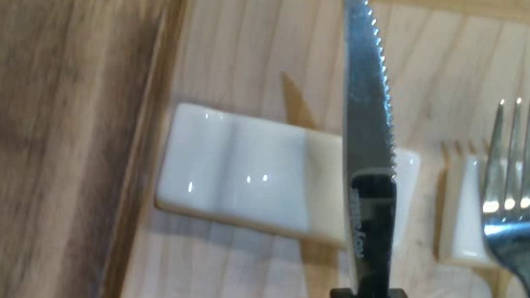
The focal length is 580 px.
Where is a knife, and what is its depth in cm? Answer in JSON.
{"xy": [369, 133], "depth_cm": 16.1}
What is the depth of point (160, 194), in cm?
24.1
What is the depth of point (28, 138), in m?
0.15
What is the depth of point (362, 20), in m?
0.16
